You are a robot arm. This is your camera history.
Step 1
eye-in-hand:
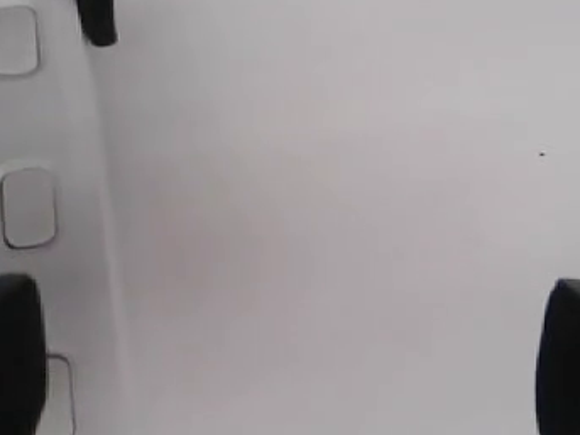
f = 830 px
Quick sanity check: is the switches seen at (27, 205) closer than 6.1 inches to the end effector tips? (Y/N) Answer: Y
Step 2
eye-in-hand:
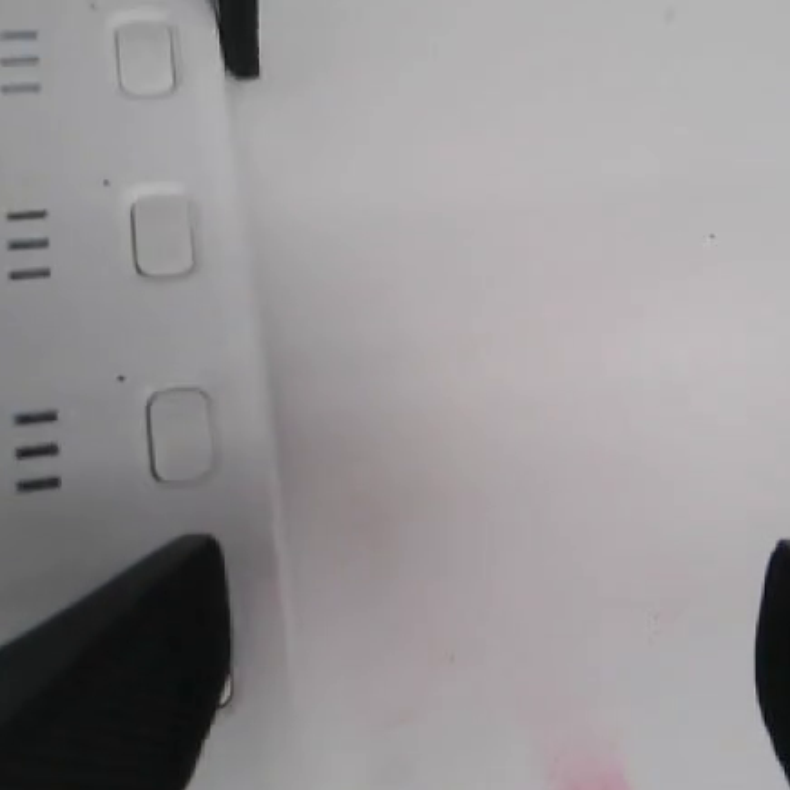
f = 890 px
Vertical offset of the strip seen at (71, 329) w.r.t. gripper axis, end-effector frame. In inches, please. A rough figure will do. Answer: up by 1 inch
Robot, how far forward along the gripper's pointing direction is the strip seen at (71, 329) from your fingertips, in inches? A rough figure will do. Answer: ~3 inches
